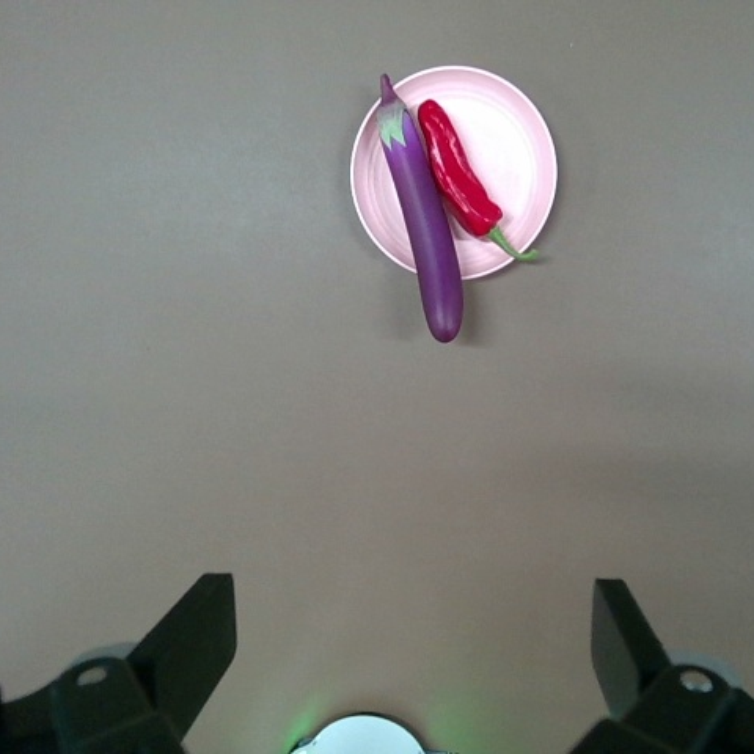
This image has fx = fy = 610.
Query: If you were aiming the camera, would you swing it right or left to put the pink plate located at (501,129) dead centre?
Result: right
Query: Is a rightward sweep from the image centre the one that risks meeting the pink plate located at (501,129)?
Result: yes
